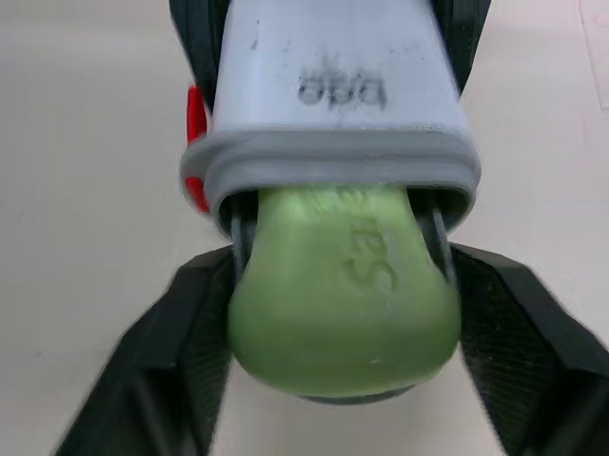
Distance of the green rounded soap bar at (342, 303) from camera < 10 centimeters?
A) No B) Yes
B)
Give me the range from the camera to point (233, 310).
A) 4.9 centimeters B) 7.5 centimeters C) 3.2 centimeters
B)
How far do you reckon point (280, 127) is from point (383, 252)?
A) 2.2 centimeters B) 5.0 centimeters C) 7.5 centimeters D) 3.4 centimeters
D)
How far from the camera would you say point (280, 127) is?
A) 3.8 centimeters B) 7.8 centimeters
B)
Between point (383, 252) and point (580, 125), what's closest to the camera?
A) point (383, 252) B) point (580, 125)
A)
